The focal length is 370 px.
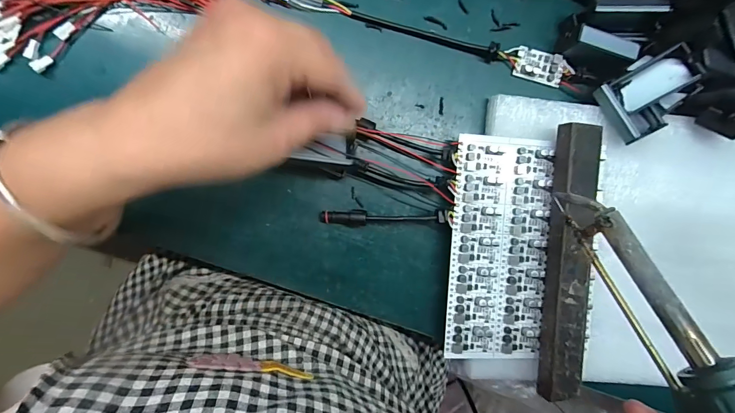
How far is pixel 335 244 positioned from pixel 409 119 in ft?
0.378

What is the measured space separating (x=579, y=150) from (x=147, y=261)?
0.423 metres

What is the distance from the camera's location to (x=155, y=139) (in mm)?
154

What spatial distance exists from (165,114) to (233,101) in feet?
0.090

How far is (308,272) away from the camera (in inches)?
11.60

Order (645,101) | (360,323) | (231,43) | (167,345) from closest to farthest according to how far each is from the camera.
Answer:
(231,43)
(167,345)
(645,101)
(360,323)

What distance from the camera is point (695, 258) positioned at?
34.4cm

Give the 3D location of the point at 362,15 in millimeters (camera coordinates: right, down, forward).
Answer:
(-4, -147, 286)

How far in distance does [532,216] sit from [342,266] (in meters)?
0.154

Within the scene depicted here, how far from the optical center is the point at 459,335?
0.289 m

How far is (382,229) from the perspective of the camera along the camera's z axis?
0.980 ft

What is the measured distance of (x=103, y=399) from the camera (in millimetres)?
161

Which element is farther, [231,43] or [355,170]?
[355,170]

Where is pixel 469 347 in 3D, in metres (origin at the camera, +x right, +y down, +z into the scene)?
(0.080, 0.111, 0.291)

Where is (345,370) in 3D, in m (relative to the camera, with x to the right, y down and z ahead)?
(-0.016, 0.121, 0.274)

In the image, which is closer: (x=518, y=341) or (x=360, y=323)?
(x=518, y=341)

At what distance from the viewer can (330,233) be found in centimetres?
29.4

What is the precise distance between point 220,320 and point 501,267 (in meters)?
0.237

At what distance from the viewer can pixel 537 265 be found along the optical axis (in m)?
0.294

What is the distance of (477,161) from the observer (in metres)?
0.285

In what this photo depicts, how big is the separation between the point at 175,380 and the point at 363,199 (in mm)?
172

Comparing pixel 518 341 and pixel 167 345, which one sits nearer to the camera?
pixel 167 345

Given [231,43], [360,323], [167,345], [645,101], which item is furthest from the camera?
[360,323]
